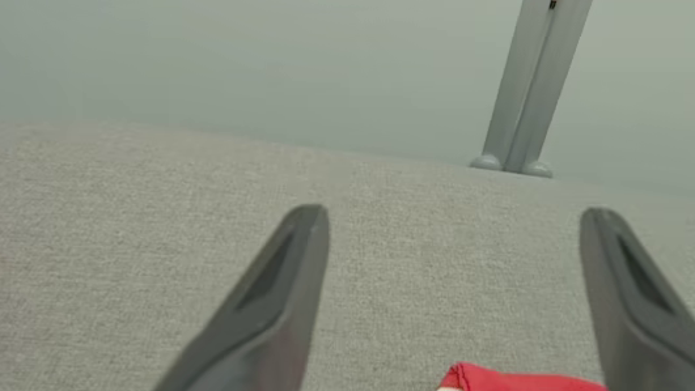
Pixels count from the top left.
(1) Tell me how far into the scene point x=84, y=179 sits, measured from the camera. Report lengths in centimetres. Leave out the unit.
Solution: 38.5
(2) Check whether the distance from the camera to point x=351, y=135 is below 30 cm. (Y/N)
Solution: N
(3) What distance is point x=42, y=370 from the camera at (centimetres)? Leave out the unit.
Solution: 26.4
(4) I want to know how far point x=42, y=370 is from point x=84, y=179. Report lengths in centimetres. Leave out the unit.
Solution: 14.7
(5) How far back from the lens is point x=85, y=293 (centimetres)? Leave out the unit.
Solution: 30.1
(6) At what distance from the camera does point x=533, y=239 appear (centimetres)? Leave out the unit.
Solution: 38.3
